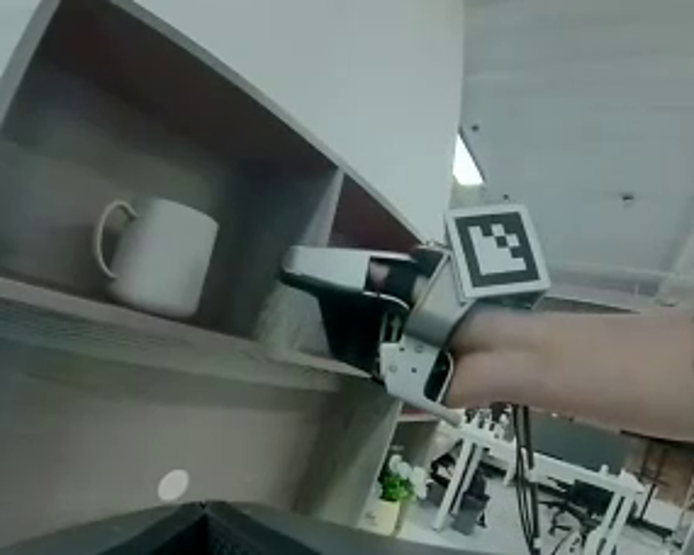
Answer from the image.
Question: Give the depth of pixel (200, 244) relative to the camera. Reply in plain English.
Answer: The camera's distance to pixel (200, 244) comes out to 31.2 cm.

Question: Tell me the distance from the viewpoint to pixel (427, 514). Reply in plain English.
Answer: The z-distance from the camera to pixel (427, 514) is 277.9 cm.

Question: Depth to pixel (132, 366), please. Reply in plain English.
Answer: As far as I can tell, pixel (132, 366) is 35.1 cm from the camera.

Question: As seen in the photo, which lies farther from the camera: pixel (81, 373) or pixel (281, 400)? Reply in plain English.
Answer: Comparing pixel (81, 373) with pixel (281, 400), the object at greater depth is pixel (281, 400).

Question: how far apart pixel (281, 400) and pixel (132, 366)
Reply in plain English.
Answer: The straight-line distance between pixel (281, 400) and pixel (132, 366) is 27.5 cm.

